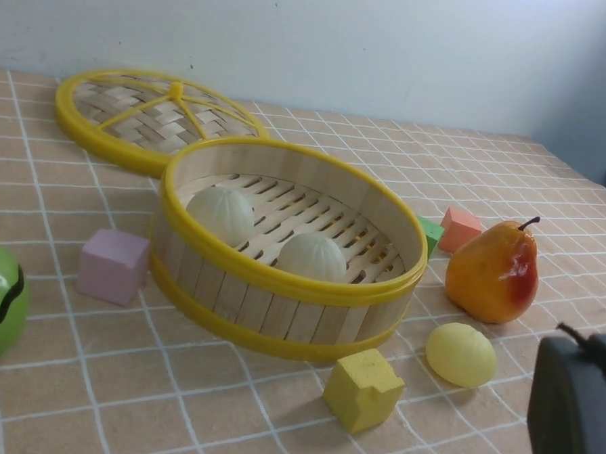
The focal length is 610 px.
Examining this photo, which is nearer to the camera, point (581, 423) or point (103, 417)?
point (581, 423)

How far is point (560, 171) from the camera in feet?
3.60

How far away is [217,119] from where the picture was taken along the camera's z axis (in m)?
0.66

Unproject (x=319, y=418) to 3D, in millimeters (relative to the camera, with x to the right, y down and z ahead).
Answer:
(11, 122, 390)

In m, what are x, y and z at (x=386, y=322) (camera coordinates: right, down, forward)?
(0.064, 0.073, 0.461)

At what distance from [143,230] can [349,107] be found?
49.7 centimetres

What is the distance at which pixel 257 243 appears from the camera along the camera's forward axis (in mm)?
486

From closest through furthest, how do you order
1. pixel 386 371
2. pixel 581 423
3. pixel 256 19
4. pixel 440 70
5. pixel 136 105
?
pixel 581 423
pixel 386 371
pixel 136 105
pixel 256 19
pixel 440 70

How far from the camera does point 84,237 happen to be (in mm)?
463

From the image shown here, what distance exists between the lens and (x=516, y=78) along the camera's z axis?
1051mm

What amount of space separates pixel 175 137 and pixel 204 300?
0.749 feet

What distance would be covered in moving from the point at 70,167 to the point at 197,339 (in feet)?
0.72

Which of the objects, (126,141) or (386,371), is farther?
(126,141)

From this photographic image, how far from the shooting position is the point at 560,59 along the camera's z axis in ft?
3.52

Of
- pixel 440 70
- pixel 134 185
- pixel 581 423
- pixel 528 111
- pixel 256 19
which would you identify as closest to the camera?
pixel 581 423

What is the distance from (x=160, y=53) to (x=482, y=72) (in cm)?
54.1

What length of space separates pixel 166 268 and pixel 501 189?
61.0 centimetres

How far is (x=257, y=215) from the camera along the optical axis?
0.52 meters

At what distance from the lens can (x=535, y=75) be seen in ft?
3.50

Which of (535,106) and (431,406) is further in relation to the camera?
(535,106)

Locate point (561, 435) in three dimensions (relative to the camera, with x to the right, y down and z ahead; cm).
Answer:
(4.0, 3.2, 9.3)

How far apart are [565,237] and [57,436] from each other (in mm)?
707

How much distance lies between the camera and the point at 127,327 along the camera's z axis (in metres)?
0.40
